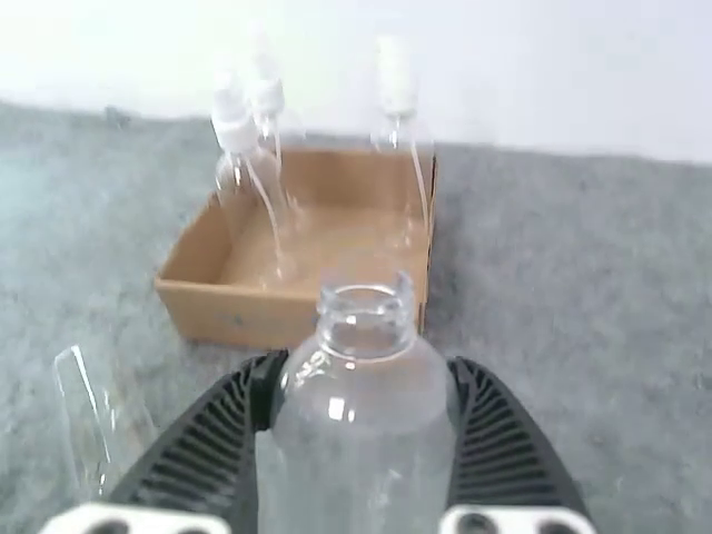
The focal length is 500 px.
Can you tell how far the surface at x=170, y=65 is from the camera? around 52.2 centimeters
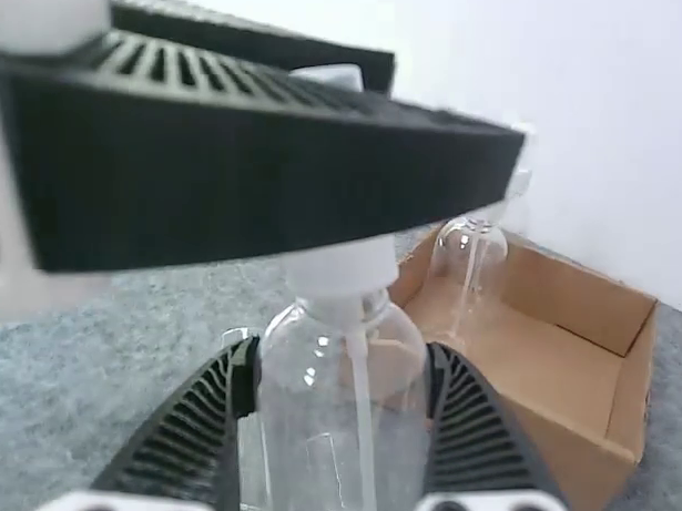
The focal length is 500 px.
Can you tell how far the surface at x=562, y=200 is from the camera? around 46.8 centimeters
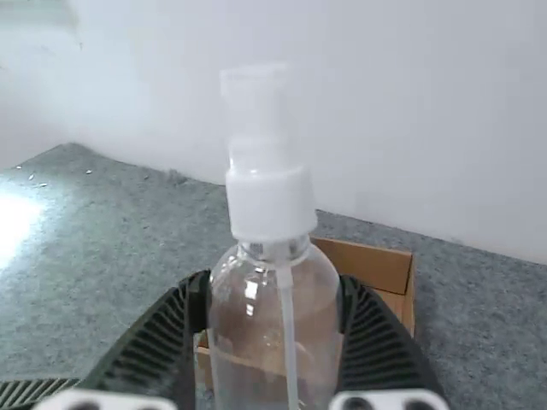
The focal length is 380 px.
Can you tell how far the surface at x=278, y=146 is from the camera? around 8.6 centimeters
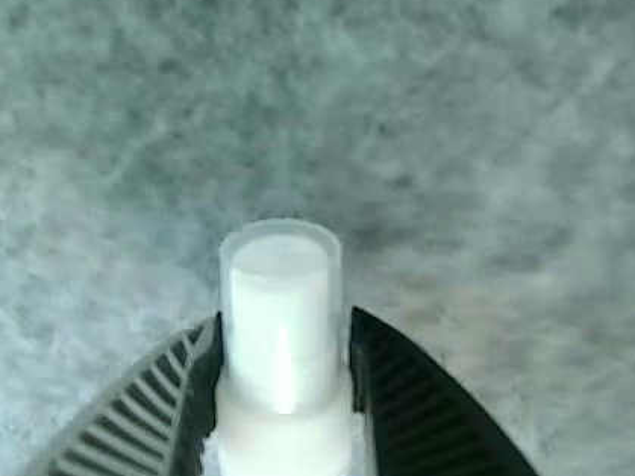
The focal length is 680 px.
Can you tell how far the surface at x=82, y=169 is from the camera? around 11.8 centimeters
